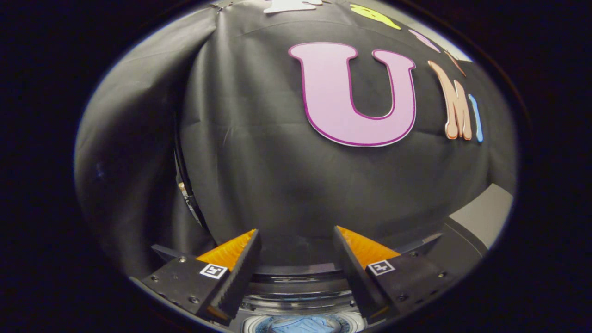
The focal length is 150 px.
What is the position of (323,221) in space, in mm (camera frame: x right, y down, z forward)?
(57, 139, 354)

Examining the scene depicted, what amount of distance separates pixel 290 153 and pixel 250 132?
0.101 meters

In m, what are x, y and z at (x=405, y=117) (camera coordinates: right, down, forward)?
(0.248, -0.148, 0.270)

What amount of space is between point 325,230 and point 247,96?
0.408m

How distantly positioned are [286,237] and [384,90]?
47.5 centimetres

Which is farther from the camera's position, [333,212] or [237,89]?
[333,212]

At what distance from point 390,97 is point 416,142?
0.142 meters

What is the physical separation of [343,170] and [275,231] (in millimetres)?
238

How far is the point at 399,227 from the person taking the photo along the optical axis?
361 mm

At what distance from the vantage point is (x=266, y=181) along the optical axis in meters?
0.325

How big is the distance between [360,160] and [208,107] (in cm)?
35.7

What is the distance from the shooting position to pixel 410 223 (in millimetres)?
359

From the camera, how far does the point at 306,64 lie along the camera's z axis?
9.73 inches

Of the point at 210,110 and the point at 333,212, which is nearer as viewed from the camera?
the point at 210,110

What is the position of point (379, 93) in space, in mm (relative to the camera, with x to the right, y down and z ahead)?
(178, -204, 260)

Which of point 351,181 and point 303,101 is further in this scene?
point 351,181

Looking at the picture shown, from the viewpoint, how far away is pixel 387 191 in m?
0.333

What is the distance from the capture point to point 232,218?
32.2cm

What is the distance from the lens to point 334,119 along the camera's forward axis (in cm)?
28.8

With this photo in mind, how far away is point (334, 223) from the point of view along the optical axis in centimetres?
35.5

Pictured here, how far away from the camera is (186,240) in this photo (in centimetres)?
25.2
